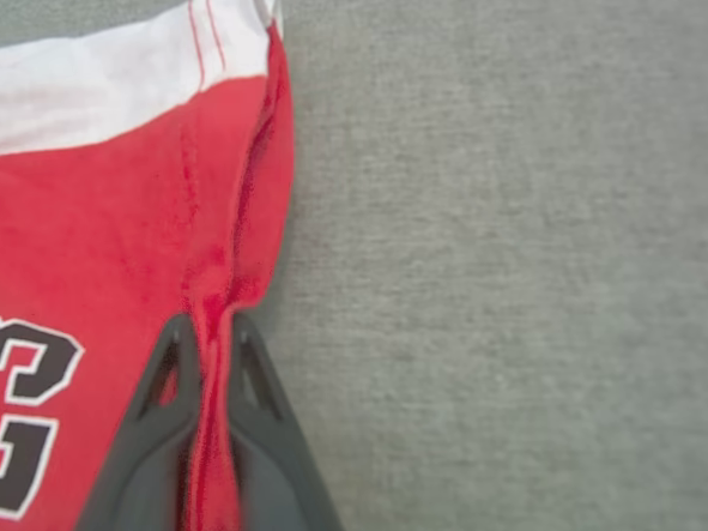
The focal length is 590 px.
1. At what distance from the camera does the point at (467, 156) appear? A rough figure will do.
Maybe 0.14m.
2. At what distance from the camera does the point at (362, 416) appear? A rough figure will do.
Maybe 0.11m.
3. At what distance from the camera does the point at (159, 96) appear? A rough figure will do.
Maybe 0.14m.
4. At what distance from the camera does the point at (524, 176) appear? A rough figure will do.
Maybe 0.14m.
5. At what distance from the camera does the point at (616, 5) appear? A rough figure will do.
Maybe 0.16m.
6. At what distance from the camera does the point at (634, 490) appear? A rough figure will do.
Maybe 0.11m.
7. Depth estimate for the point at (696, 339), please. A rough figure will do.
The depth is 0.12m.
